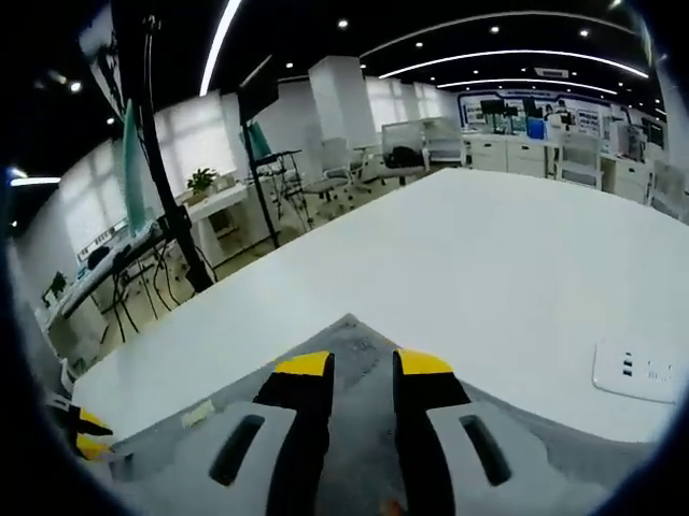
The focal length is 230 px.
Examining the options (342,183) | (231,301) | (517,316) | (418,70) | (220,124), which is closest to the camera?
(517,316)

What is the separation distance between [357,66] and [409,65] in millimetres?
1461

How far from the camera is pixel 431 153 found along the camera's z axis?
88.90 inches

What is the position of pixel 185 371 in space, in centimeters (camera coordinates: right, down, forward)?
(-18.0, 12.6, 16.5)

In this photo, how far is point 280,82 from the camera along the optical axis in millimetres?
3596

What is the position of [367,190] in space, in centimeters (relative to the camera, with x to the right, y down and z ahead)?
(18.7, -100.1, 365.9)

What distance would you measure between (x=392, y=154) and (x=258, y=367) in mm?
2298

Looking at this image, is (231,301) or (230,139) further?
(230,139)

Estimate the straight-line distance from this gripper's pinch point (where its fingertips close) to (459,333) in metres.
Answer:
0.082

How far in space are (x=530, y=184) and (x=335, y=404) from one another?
0.629 m

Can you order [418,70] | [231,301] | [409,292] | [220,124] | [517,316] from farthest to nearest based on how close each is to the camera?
[418,70] > [220,124] > [231,301] > [409,292] > [517,316]

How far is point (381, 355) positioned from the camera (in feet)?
0.538

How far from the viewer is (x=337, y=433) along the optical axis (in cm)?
11.1

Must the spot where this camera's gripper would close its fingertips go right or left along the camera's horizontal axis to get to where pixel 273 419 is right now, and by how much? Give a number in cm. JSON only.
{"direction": "left", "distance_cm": 3.6}

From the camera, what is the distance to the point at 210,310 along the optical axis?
0.258m

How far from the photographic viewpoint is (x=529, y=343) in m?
0.131

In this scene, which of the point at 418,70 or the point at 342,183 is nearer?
the point at 342,183

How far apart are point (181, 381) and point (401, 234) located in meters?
0.347

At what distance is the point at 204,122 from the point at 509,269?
4.765 metres

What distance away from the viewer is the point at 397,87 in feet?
15.654

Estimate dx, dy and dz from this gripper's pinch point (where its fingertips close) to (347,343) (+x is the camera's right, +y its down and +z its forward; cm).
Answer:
(-1.9, 2.2, 5.3)

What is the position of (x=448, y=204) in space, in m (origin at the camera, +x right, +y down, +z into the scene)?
(0.179, -0.092, 0.414)

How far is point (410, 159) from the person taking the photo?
2.101m

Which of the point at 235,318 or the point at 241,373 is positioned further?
the point at 235,318

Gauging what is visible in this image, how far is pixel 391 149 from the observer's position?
91.73 inches

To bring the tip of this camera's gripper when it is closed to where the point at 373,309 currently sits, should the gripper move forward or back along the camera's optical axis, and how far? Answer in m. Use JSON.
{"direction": "forward", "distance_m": 0.086}

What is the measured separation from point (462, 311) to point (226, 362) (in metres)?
0.227
